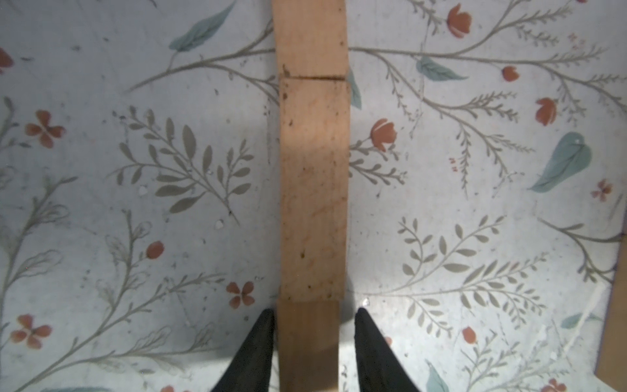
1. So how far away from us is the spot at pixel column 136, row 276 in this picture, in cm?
8.8cm
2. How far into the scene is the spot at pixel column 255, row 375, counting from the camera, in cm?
6.8cm
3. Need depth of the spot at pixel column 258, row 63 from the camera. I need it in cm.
8.4cm
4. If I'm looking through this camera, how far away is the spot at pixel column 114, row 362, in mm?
91mm
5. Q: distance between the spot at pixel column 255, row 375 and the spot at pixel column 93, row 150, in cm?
9.4cm
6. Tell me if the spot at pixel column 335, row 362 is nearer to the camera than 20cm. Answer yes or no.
Yes
